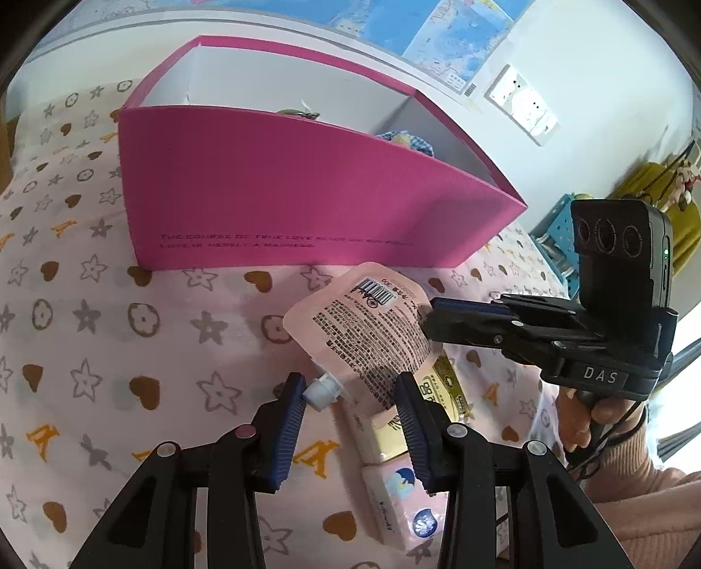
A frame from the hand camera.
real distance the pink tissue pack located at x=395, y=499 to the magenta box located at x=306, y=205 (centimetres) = 15.5
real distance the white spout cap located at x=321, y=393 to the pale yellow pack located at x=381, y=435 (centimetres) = 4.1
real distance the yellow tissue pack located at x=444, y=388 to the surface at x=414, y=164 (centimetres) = 12.9
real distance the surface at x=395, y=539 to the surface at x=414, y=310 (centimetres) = 12.3
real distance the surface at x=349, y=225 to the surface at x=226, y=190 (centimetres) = 7.8
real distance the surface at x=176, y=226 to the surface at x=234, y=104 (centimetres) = 23.8
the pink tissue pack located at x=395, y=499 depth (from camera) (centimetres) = 9.8
